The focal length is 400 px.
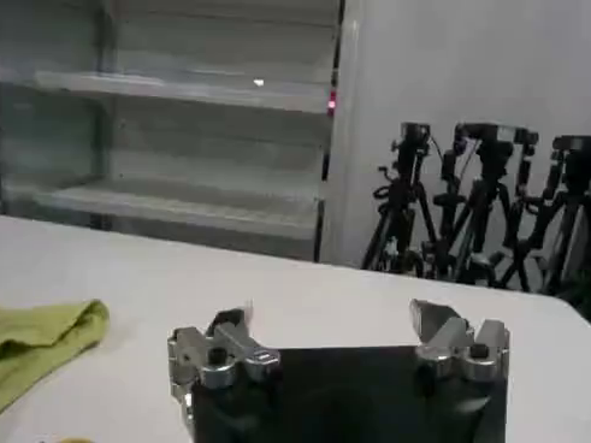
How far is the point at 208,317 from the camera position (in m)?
0.485

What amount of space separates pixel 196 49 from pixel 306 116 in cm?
48.8

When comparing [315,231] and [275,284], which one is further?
[315,231]

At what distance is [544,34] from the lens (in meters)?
1.451

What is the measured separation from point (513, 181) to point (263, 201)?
91.7cm

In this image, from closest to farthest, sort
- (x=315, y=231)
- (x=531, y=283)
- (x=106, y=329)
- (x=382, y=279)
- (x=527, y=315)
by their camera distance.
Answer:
(x=106, y=329) < (x=527, y=315) < (x=382, y=279) < (x=315, y=231) < (x=531, y=283)

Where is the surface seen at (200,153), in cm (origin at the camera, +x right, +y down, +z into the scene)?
(-36.5, -26.2, 158.3)

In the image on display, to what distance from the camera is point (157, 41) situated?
5.103 feet

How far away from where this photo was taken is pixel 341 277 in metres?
0.641

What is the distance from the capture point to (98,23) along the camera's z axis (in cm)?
153.8

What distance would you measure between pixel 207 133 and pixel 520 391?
1.406m

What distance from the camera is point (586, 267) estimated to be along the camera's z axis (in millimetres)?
1091

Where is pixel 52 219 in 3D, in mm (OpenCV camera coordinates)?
(-849, -5, 1455)

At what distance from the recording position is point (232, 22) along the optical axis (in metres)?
1.495

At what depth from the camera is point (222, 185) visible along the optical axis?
1.592 metres

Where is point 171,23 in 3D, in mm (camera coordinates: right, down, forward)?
(-460, -738, 1533)

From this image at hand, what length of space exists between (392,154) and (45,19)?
1.272 m

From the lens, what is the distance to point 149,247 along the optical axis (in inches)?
28.40

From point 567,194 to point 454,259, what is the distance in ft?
1.344

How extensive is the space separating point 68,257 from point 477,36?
1552mm

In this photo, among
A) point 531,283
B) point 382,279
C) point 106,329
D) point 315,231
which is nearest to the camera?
point 106,329

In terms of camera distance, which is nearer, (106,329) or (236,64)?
(106,329)
